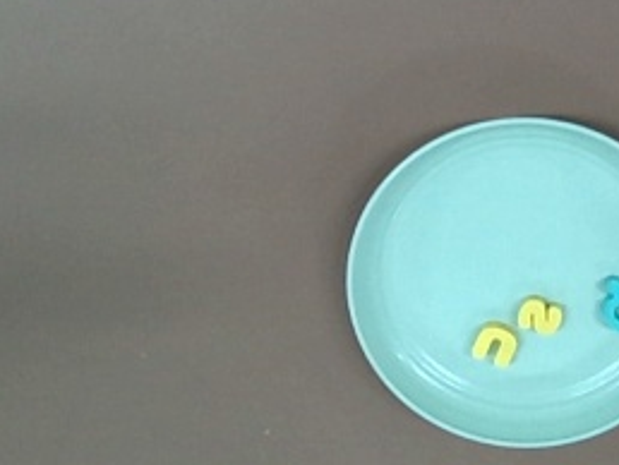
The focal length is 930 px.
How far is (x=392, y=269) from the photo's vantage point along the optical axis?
1.764 feet

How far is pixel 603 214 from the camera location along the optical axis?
0.498 m

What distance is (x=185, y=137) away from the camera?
54.6cm

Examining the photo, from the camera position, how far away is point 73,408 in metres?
0.628

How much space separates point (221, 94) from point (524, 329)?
21.8 cm

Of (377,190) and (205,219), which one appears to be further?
(205,219)

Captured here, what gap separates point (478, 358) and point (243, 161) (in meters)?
0.178

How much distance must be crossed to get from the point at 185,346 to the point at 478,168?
0.214m

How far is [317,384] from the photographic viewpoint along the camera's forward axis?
22.97 inches

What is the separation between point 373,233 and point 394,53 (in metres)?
0.100

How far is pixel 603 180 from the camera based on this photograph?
490 millimetres

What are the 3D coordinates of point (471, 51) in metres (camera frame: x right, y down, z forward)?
(0.087, -0.097, 0.489)

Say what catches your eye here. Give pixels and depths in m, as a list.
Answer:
- green plate (481, 209): 0.515 m

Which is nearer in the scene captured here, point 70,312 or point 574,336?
point 574,336

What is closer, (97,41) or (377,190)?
(377,190)

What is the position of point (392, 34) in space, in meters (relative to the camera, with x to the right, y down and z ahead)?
(0.045, -0.107, 0.496)

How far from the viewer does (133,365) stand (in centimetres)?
60.7

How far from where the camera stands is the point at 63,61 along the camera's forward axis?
1.792ft
